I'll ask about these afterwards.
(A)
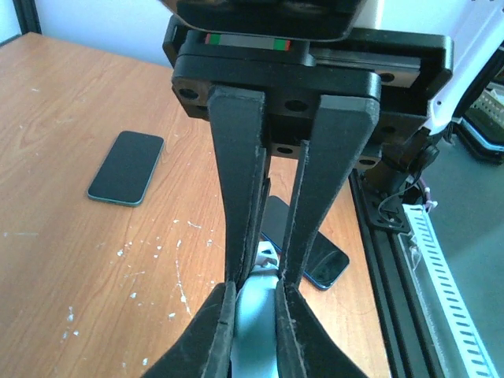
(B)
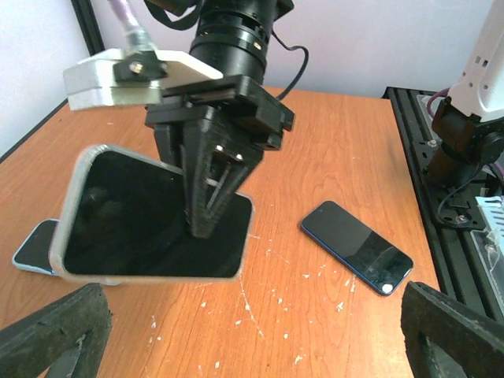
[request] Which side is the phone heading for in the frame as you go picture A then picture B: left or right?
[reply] Right
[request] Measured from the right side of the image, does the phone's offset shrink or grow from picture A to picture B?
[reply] Shrink
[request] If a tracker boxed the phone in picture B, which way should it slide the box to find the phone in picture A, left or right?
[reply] Left
